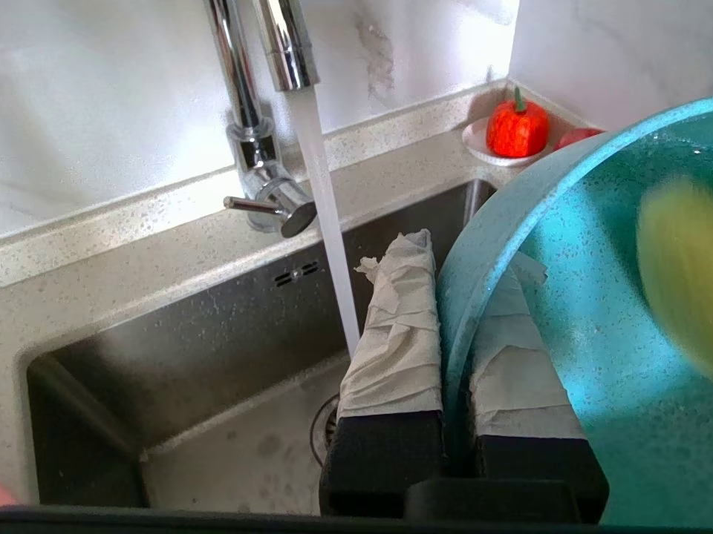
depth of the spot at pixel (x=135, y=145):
47.0 cm.
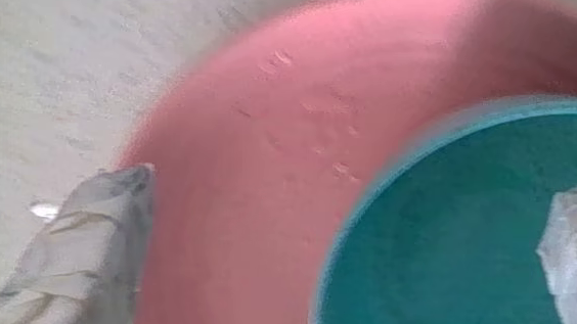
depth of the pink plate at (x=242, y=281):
20.6 cm.
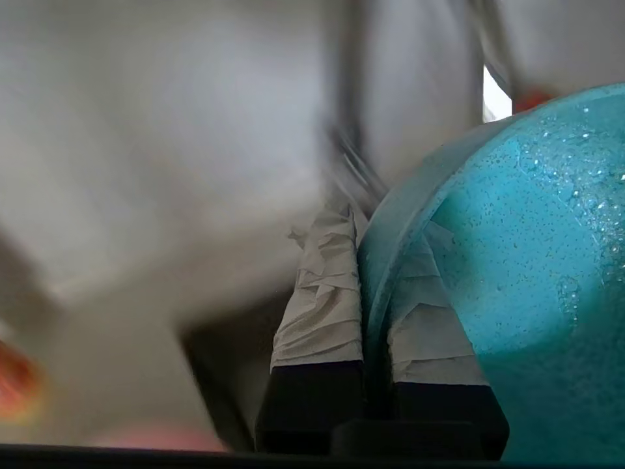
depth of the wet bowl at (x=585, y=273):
14.3 cm.
